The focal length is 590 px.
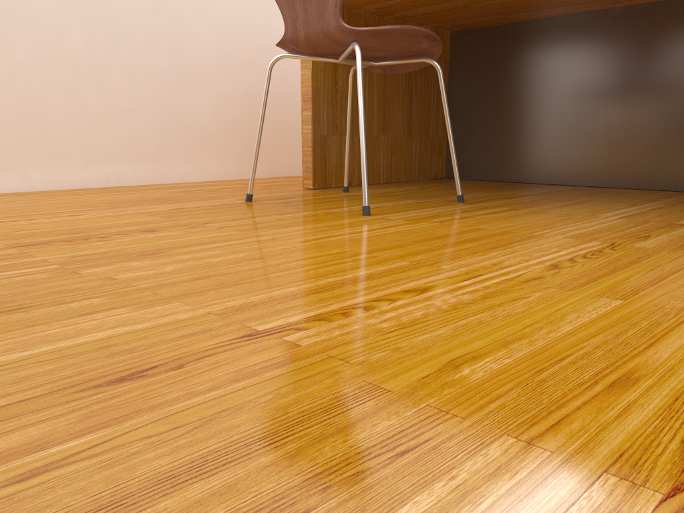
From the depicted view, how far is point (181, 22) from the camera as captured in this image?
209 cm

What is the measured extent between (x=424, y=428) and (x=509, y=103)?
78.6 inches

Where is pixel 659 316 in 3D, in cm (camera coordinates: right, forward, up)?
(29, 54, -5)

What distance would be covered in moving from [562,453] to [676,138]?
1.78 meters

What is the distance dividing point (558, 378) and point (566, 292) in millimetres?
246

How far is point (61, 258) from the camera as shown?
801 millimetres

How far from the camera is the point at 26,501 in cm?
27

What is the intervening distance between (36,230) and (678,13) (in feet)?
5.89

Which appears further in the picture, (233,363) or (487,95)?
(487,95)

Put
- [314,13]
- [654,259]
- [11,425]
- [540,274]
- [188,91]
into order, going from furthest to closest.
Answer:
[188,91] > [314,13] > [654,259] > [540,274] > [11,425]

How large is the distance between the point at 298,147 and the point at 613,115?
125 cm

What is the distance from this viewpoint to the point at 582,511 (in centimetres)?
26

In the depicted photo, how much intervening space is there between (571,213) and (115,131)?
57.9 inches

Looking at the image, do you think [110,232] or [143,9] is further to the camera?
[143,9]

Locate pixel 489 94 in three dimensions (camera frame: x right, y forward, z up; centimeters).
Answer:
(54, 219, 60)

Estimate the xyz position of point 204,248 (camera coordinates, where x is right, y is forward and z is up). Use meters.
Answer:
(-0.20, 0.88, 0.01)

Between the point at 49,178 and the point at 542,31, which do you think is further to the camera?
the point at 542,31

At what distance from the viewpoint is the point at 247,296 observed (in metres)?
0.61

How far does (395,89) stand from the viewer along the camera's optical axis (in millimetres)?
2083

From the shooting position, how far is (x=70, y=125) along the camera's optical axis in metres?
1.87

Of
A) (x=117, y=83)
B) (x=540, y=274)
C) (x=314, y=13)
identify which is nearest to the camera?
(x=540, y=274)

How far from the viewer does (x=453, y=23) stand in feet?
6.90

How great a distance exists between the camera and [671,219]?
118cm
